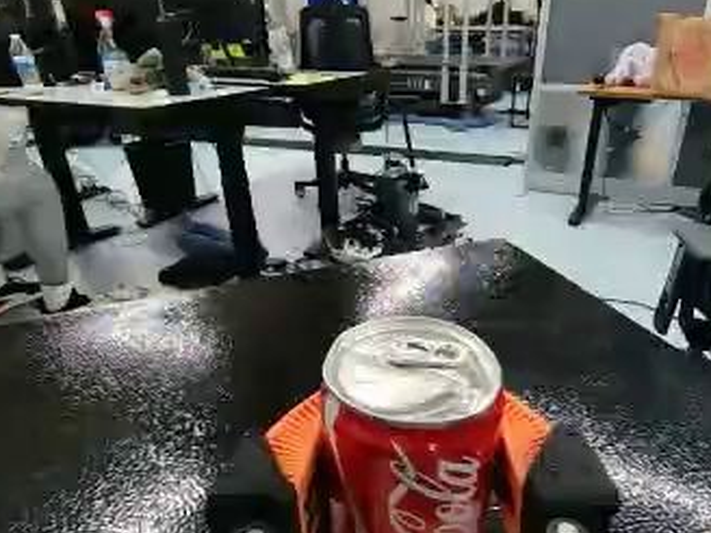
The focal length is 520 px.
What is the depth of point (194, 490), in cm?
24.3
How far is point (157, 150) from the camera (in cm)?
312.7
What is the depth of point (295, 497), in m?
0.14
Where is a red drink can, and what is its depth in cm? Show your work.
Location: (412, 384)
Endpoints: (339, 478), (488, 478)
Size in pixels = 488 - 339 = 149 px
Physical size ≈ 4.5 cm
Distance from the camera = focal length × physical size / size in pixels = 520 × 4.5 / 149 = 15.7 cm
